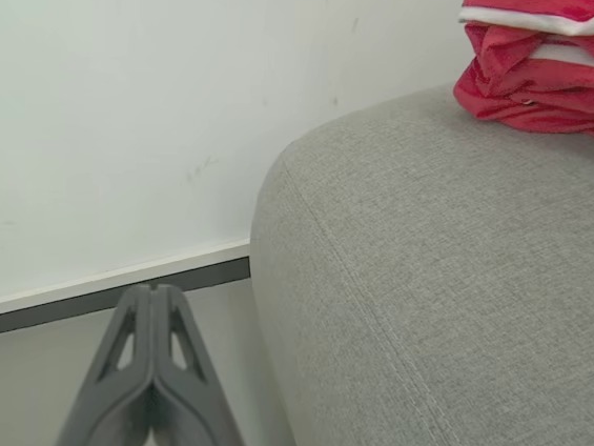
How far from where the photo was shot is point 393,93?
74.7 centimetres

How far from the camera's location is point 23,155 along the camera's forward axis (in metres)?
0.64

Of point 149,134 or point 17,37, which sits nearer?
point 17,37

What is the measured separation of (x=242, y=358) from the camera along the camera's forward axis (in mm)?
702

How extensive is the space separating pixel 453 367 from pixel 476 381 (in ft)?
0.04

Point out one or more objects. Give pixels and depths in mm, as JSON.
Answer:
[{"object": "seat", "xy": [538, 353], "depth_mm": 241}]

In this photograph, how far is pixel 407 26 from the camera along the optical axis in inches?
27.93

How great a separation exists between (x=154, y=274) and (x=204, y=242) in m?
0.09

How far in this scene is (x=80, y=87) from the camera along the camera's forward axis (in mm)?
620

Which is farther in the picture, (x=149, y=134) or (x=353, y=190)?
(x=149, y=134)

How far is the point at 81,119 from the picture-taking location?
639 millimetres

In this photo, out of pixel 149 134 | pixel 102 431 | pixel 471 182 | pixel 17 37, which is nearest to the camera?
pixel 102 431

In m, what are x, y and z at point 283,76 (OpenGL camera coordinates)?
(-0.021, 0.188, -0.694)

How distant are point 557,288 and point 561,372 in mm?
46

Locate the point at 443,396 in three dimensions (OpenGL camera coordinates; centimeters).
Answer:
(6.4, -7.8, -24.6)

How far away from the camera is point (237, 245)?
80.7 centimetres

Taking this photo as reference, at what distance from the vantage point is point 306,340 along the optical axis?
34.6cm
